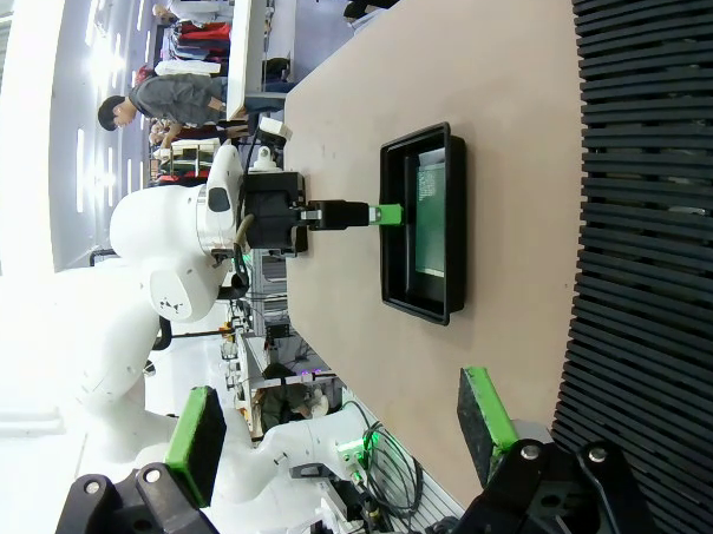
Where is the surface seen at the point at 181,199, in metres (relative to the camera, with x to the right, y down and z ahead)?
(-0.202, -0.078, 0.461)

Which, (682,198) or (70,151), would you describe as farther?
(70,151)

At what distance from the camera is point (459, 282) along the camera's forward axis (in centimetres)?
40.8

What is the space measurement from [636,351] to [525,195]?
16.0cm

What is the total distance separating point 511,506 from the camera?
0.254ft

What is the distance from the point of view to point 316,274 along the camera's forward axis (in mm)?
859

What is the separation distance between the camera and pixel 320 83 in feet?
2.53

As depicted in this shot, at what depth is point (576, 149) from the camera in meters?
0.27

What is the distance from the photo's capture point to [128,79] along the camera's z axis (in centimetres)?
583.0

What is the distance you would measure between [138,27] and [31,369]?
587.9cm

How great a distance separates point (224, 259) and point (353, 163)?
0.865 feet

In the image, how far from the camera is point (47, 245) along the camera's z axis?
3.46 metres

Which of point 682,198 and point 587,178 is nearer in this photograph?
point 682,198

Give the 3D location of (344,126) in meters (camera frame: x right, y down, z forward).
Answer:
(-0.021, -0.230, 0.676)

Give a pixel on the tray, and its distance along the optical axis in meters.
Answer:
(455, 223), 0.397 meters

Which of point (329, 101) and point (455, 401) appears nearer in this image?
point (455, 401)

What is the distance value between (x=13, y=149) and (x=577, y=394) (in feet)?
15.66

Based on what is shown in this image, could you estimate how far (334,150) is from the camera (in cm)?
72.0
